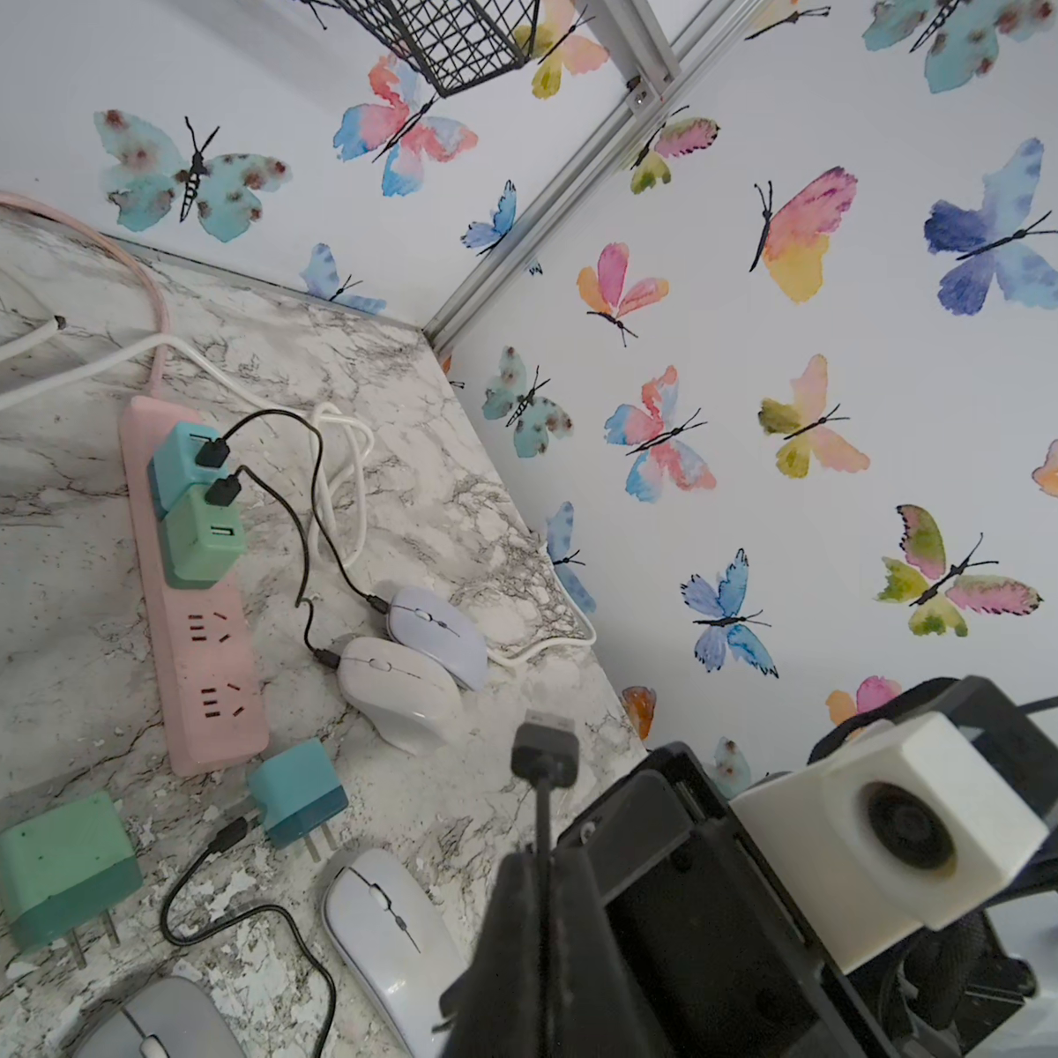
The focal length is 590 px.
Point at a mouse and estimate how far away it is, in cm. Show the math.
Pixel: (383, 920)
Edge pixels: (359, 980), (444, 923)
Size in pixels = √((444 − 359)² + (980 − 923)²) = 102 px
Actual size ≈ 5.7 cm
Distance from the camera = focal length × actual size / size in pixels = 590 × 5.7 / 102 = 33.0 cm
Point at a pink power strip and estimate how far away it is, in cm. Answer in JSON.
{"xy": [200, 633], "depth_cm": 34.1}
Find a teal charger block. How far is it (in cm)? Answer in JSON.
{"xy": [294, 784], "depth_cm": 34.2}
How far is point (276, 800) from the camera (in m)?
0.331
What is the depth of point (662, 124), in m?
0.694
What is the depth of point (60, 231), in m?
0.437
